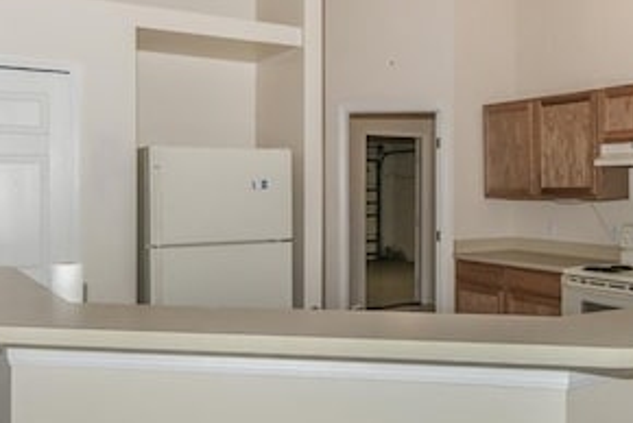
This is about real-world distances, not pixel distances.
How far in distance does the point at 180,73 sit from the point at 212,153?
3.11ft

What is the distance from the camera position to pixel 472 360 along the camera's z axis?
149 cm

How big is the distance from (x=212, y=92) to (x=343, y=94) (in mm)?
1106

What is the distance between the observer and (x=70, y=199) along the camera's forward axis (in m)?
3.95

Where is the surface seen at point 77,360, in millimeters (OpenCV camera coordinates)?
(-546, 349, 1845)

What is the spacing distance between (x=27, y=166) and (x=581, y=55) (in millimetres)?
3470

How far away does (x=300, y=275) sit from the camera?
4.35 meters

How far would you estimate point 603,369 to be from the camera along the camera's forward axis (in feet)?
4.84

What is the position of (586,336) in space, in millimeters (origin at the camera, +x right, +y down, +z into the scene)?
(556, 259, 1485)

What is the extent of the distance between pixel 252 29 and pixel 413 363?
2964mm

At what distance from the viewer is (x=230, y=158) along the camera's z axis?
407cm

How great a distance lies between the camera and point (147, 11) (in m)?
4.04

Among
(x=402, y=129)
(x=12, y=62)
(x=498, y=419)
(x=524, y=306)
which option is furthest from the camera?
(x=402, y=129)

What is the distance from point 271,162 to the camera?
4.16m

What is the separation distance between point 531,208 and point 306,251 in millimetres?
2027

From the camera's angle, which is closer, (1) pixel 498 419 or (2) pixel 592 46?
(1) pixel 498 419

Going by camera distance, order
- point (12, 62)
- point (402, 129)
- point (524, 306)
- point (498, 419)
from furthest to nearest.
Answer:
point (402, 129), point (524, 306), point (12, 62), point (498, 419)

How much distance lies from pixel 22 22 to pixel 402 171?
751 centimetres

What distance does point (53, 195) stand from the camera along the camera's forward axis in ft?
12.9

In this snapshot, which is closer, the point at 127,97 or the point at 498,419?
the point at 498,419

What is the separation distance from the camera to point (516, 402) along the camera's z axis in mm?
1560

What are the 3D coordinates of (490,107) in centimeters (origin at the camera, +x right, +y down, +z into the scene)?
(127, -75, 531)
